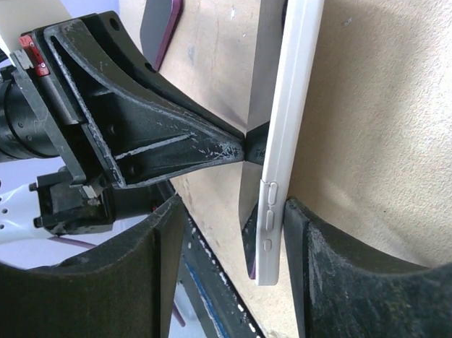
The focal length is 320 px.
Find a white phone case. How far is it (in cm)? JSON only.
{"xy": [299, 34], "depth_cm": 10.5}
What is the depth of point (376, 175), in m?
0.140
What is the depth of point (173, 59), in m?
0.341
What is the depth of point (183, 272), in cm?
41.3
